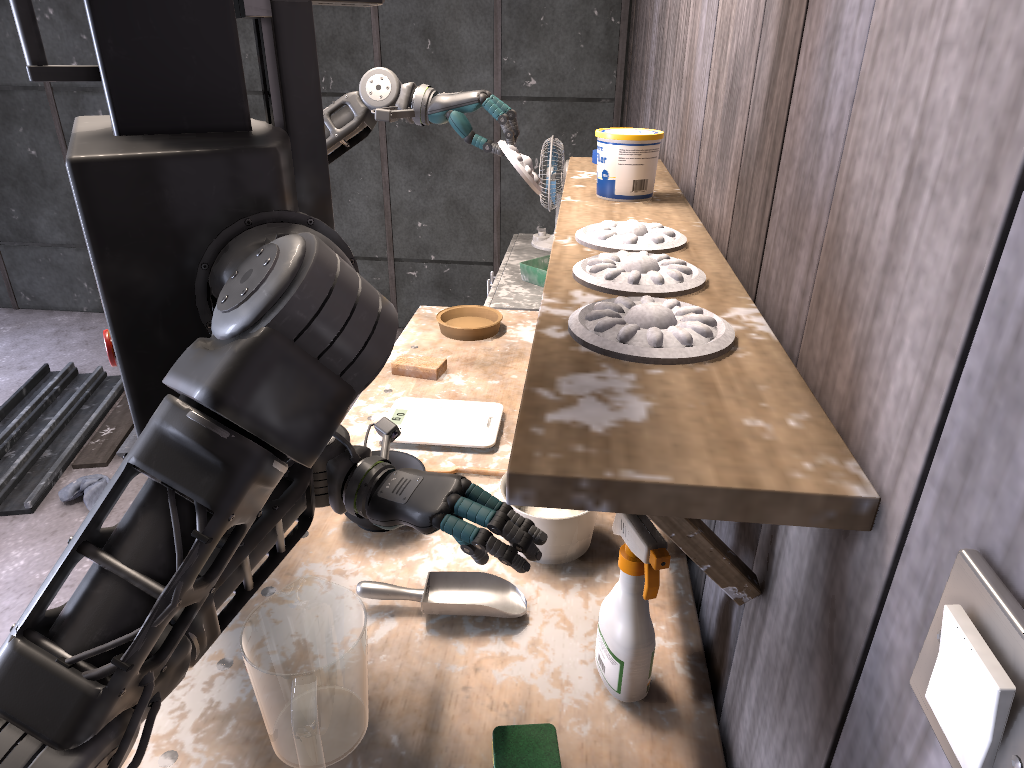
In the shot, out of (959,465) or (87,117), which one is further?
(87,117)

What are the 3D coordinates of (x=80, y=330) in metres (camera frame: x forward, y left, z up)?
(4.059, 2.570, 0.319)

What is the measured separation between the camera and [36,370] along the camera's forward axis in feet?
11.66

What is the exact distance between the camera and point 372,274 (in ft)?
13.17

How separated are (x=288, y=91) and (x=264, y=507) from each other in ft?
1.25

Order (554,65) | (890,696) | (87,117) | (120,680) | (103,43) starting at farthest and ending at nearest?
(554,65) → (87,117) → (103,43) → (120,680) → (890,696)

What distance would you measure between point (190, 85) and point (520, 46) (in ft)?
10.50

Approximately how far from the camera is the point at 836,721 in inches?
17.51

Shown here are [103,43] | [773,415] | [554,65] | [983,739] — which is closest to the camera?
[983,739]

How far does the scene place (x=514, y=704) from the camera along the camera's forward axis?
75.5cm

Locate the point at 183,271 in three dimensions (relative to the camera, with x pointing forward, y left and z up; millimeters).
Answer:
(513, 247, 85)

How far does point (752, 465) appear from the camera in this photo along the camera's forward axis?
425mm

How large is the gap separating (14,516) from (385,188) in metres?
2.32

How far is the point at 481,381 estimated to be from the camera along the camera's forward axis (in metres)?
1.49

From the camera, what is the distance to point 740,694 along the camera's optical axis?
677 mm

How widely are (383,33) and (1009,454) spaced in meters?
3.74

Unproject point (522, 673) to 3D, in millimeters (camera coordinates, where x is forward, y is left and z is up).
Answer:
(793, -12, -337)

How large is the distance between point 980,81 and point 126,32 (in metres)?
0.58

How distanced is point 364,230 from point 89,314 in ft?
6.29

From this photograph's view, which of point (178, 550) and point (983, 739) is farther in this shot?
point (178, 550)

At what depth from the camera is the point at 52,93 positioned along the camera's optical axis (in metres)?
3.74

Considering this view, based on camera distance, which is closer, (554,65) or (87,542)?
(87,542)

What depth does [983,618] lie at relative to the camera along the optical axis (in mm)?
281
